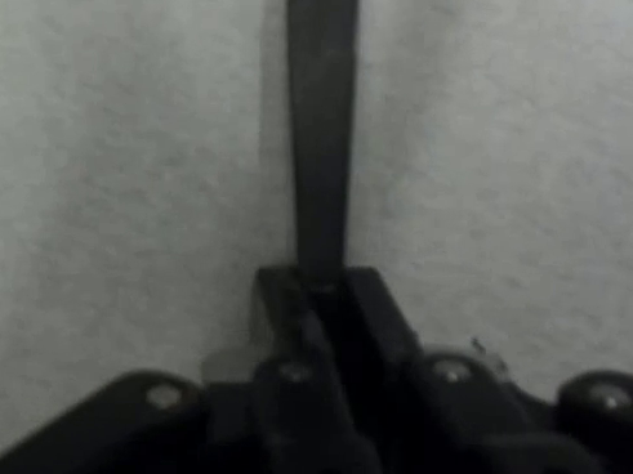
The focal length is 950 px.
How far does the camera sit from the handle at [324, 28]? 7 in
How far back from the lens is the surface at [117, 450]? 4 in
As seen in the photo, which lies farther from the camera: the surface at [7, 90] or the surface at [276, 374]? the surface at [7, 90]
Give an estimate of the distance between the surface at [106, 79] and the surface at [356, 241]. 2 in
The handle at [324, 28] and the surface at [117, 450]: distance? 4 in
distance from camera to the surface at [356, 241]? 7 in
